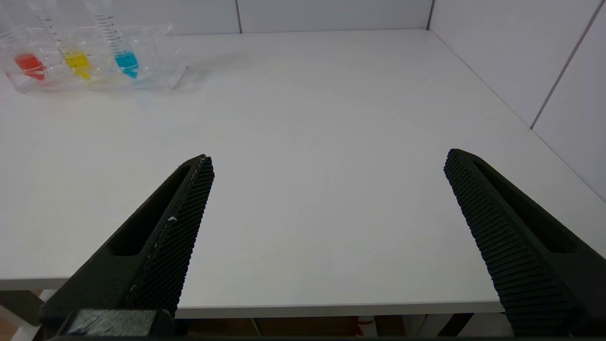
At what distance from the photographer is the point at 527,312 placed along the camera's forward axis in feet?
0.248

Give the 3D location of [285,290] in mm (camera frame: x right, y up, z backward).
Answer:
(-16, -94, -250)

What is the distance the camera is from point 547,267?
7.0 cm

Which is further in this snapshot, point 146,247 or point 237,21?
point 237,21

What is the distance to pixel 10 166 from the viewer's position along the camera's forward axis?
36.0 cm

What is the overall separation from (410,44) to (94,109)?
22.33 inches

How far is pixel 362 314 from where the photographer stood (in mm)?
244

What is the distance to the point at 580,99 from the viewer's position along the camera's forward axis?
31.6 centimetres

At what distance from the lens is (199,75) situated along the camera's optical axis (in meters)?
0.534

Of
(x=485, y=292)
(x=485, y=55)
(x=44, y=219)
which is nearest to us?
(x=485, y=292)

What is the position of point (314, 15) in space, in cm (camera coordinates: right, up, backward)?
(1.9, 34.4, -66.3)

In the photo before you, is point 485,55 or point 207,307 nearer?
point 207,307

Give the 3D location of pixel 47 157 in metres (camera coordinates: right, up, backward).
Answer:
(-0.313, 0.020, -0.370)

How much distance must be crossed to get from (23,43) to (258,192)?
1.516 ft

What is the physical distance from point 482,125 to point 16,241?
529mm

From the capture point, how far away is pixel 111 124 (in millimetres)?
421

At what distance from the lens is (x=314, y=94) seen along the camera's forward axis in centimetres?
47.2

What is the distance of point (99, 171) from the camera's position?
1.151 feet

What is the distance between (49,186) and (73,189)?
0.029m

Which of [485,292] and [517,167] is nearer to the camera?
[485,292]

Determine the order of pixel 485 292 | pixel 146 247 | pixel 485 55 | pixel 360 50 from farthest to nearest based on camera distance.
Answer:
pixel 360 50 > pixel 485 55 > pixel 485 292 > pixel 146 247

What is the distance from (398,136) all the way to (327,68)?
21.7cm

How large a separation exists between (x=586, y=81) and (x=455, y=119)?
5.28 inches
